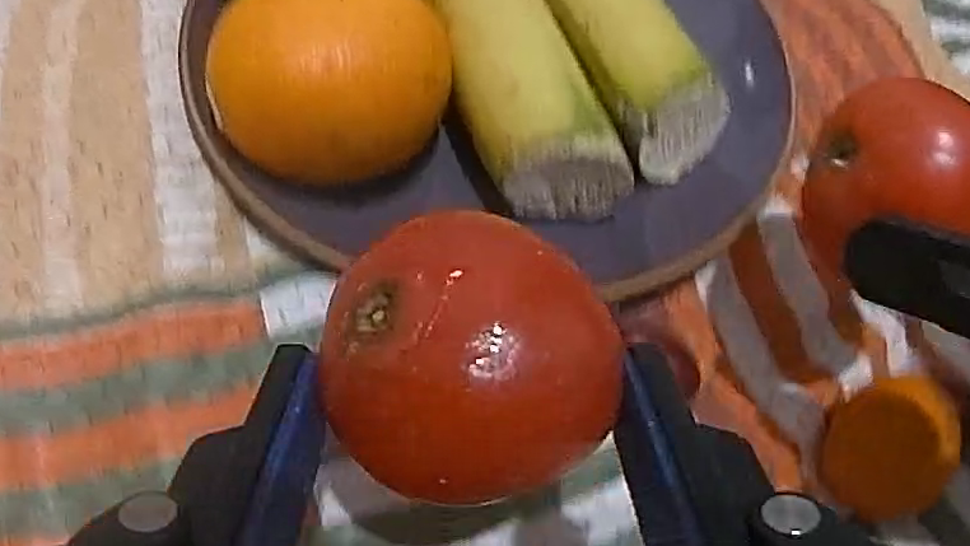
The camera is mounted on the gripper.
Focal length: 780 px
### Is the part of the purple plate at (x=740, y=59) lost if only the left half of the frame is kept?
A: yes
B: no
A

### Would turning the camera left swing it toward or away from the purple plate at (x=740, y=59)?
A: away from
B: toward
A

